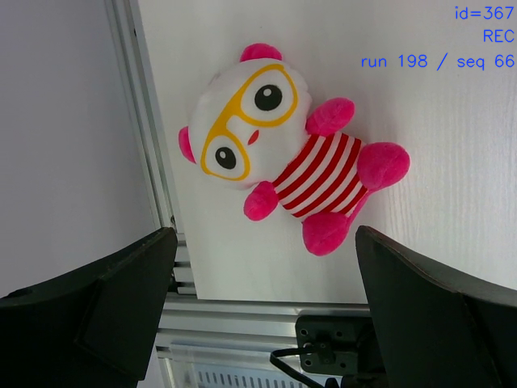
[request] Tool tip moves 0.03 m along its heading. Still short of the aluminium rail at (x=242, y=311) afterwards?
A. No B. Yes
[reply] B. Yes
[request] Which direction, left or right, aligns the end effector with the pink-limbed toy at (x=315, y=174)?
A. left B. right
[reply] B. right
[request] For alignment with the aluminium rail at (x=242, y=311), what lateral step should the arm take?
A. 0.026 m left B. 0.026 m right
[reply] A. 0.026 m left
